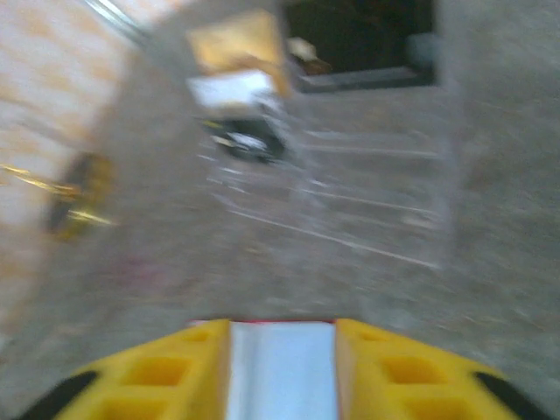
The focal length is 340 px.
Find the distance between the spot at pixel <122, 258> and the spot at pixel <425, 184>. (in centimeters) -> 35.5 cm.
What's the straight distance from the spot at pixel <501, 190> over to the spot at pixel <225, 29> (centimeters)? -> 21.2 cm.
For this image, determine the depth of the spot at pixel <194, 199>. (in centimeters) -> 37.3 cm.
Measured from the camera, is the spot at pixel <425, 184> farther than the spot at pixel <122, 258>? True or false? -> False.
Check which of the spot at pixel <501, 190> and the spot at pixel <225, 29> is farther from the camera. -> The spot at pixel <225, 29>.
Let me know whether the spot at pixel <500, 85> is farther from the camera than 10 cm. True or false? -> True.
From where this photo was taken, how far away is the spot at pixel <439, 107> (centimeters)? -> 24.1 cm.
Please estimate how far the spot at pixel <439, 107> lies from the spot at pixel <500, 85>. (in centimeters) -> 3.8 cm.
